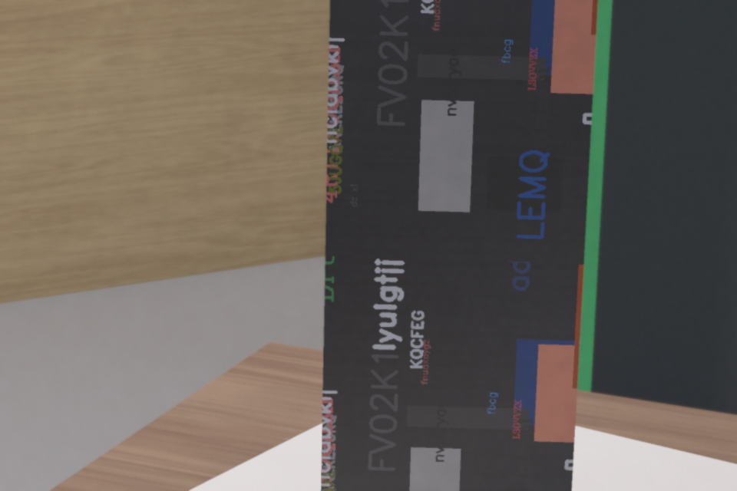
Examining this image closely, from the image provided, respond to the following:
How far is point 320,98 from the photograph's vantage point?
11.664ft

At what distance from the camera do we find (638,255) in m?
2.67

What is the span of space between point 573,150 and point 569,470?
0.09 meters

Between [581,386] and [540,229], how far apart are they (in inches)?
56.20

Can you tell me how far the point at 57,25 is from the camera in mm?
3276

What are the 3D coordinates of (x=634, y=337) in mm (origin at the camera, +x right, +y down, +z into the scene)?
(333, 116, 2696)

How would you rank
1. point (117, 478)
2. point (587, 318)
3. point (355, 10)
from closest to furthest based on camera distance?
point (355, 10) → point (117, 478) → point (587, 318)

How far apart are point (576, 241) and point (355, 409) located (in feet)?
0.25

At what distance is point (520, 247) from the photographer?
57.1cm

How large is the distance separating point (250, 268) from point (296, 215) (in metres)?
0.12

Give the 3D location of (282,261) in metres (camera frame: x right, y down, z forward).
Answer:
(-0.143, 0.028, 3.596)

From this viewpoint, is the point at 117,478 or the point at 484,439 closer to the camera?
the point at 484,439

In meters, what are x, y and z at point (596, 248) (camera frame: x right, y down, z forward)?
(0.209, 0.002, 1.972)

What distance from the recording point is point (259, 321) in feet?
10.79

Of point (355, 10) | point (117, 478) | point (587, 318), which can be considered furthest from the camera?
point (587, 318)

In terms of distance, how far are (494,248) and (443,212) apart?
0.02 metres

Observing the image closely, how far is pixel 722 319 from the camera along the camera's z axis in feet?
8.68

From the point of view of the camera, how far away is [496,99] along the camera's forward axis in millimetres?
560

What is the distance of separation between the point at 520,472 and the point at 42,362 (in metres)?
2.54

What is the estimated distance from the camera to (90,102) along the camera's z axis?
3.34 meters

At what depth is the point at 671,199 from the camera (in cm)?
263.3
